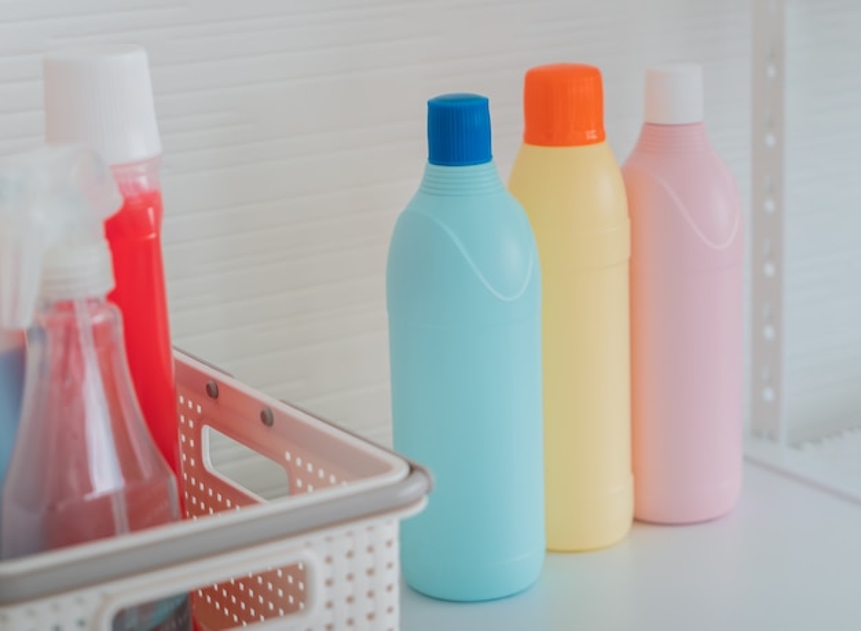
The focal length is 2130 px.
Query: Could you tell me how far apart the blue plastic bottle at 469,367 and the yellow plastic bottle at 579,303 really are in centimeters? Roughly is fine.
Result: ~10 cm.
Query: The pink plastic bottle at 684,308 from the white bottle cap at 102,102, distance in centimeters? Roughly is fine.
Result: ~39 cm.
Query: Looking at this photo, what's the depth of the yellow plastic bottle at 579,303 in centimeters? Roughly is fine.
Result: ~120 cm.
